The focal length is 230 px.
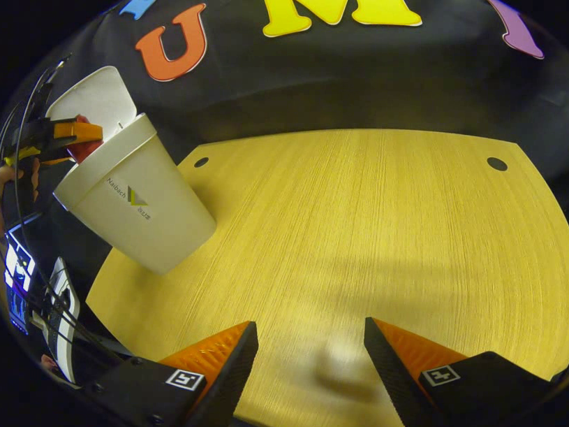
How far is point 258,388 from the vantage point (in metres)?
0.207

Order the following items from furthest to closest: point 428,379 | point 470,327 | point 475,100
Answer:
point 475,100, point 470,327, point 428,379

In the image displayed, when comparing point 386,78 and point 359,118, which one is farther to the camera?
point 359,118

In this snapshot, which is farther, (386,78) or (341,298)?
(386,78)

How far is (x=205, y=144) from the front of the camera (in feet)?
2.625

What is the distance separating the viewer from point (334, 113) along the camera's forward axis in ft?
1.721

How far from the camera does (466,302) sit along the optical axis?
199mm

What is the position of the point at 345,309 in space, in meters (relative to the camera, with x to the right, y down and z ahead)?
(0.077, 0.142, 0.258)

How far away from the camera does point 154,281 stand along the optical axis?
1.296ft

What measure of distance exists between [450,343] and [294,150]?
0.567 m

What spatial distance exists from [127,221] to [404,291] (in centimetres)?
42.7

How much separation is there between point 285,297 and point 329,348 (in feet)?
0.339

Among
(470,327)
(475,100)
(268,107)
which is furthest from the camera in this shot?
(268,107)

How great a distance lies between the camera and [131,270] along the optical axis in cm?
44.4

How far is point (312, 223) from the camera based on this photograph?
14.88 inches

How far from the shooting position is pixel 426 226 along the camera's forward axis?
30.1cm

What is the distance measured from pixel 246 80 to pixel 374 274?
0.592m

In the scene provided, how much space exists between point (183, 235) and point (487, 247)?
20.42 inches

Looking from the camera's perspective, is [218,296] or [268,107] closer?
[218,296]

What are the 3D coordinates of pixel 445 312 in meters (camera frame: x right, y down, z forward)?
(0.202, 0.142, 0.204)

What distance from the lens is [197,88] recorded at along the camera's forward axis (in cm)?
53.9

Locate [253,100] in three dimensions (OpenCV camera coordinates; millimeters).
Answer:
(-94, -357, 547)

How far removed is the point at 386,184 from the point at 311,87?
13.04 inches
